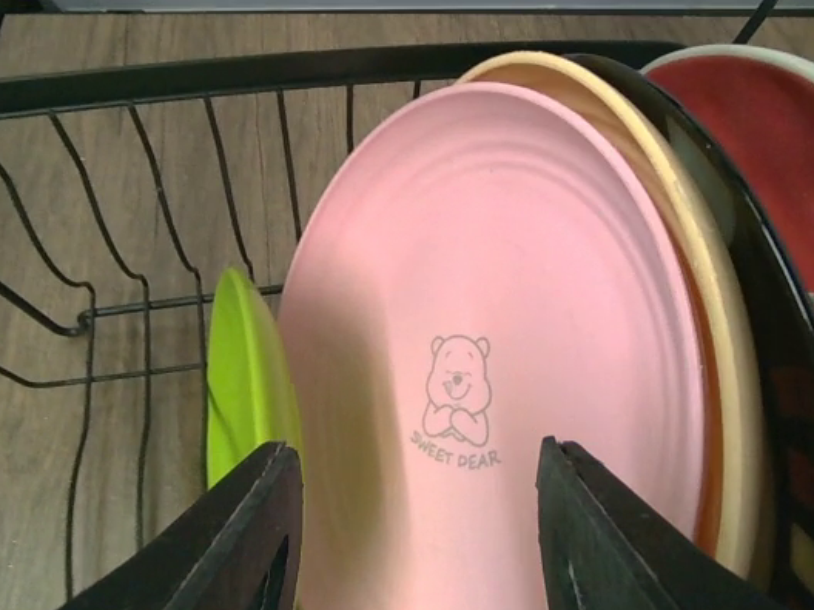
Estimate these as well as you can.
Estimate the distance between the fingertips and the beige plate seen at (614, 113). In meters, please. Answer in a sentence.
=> Measured at the fingertips, my distance to the beige plate seen at (614, 113) is 0.097 meters.
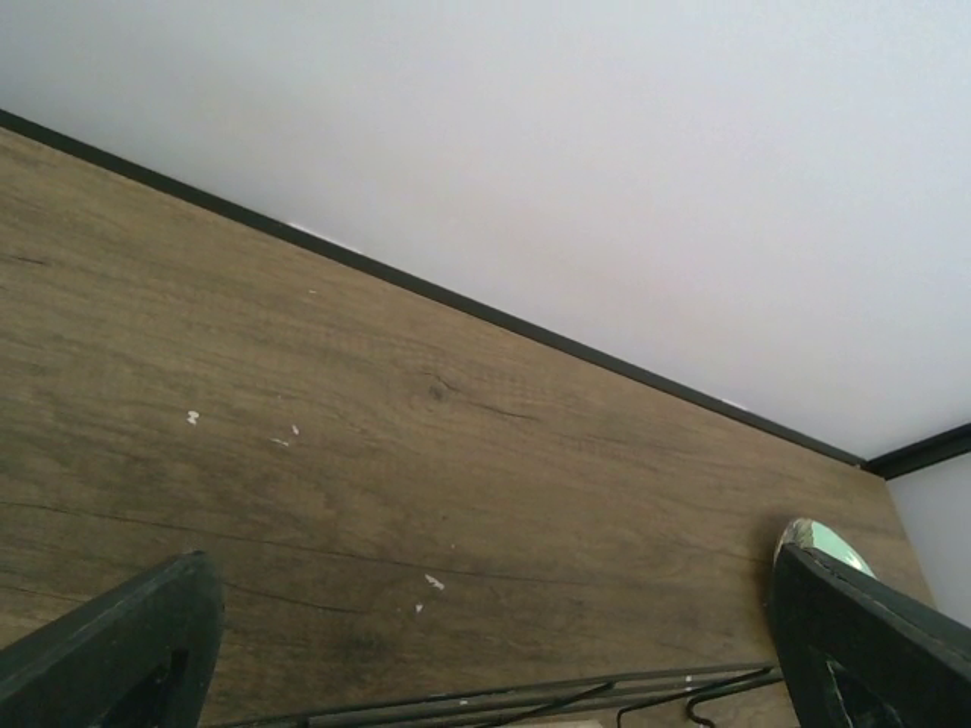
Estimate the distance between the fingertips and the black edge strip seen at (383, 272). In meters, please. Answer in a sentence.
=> Measured at the fingertips, my distance to the black edge strip seen at (383, 272) is 0.444 meters.
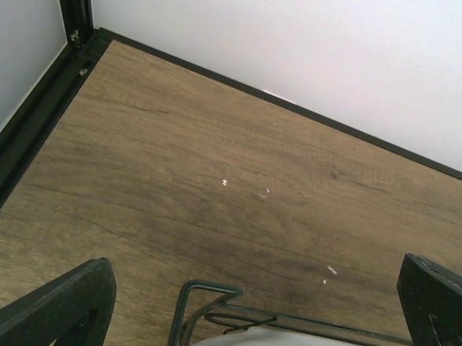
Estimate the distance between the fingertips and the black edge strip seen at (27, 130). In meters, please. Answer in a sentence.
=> Measured at the fingertips, my distance to the black edge strip seen at (27, 130) is 0.378 meters.
